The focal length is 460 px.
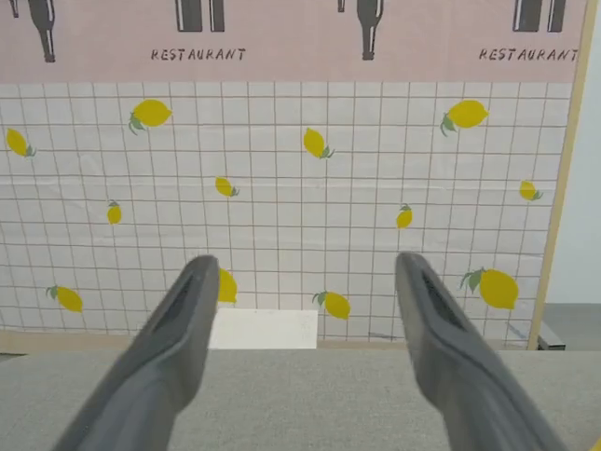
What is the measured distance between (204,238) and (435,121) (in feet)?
1.643

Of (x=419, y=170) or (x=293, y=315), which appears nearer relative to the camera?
(x=419, y=170)

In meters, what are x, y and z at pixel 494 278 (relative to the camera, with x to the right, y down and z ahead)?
(0.396, 0.106, 0.935)

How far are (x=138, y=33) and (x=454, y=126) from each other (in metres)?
0.595

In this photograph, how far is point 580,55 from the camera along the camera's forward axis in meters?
0.803

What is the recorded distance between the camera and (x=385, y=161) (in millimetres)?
871

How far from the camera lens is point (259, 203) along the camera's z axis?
0.902 m

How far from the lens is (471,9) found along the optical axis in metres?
0.789

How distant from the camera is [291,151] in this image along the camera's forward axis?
870 millimetres

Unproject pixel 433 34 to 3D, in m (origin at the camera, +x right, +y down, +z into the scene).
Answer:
(0.231, -0.335, 0.802)

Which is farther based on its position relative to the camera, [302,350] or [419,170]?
[419,170]

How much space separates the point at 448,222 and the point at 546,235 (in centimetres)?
19.5

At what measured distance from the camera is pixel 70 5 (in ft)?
2.616

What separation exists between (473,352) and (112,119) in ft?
2.954

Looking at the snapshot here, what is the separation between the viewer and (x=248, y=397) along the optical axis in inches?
14.86

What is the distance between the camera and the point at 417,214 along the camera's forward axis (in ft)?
2.952

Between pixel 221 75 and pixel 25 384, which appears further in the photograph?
pixel 221 75
